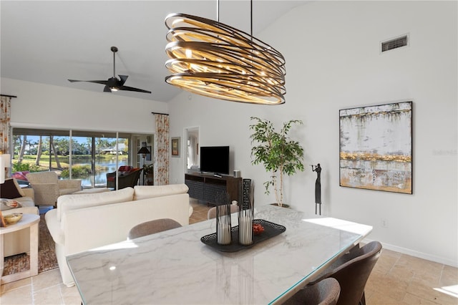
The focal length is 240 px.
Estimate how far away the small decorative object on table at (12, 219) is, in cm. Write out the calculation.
Opposite edges: (3, 221), (22, 216)
Real span ≈ 20.7 cm
Span in pixels = √((22 − 3)² + (221 − 216)²) = 20 px
Depth = focal length × real span / span in pixels = 240 × 20.7 / 20 = 248.4 cm
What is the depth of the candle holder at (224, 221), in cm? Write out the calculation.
Opposite edges: (222, 191), (224, 245)
Real span ≈ 33.3 cm
Span in pixels = √((224 − 222)² + (245 − 191)²) = 54 px
Depth = focal length × real span / span in pixels = 240 × 33.3 / 54 = 148.0 cm
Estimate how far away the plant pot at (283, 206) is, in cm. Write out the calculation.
Opposite edges: (270, 203), (289, 206)
Real span ≈ 37.5 cm
Span in pixels = √((289 − 270)² + (206 − 203)²) = 19 px
Depth = focal length × real span / span in pixels = 240 × 37.5 / 19 = 473.7 cm
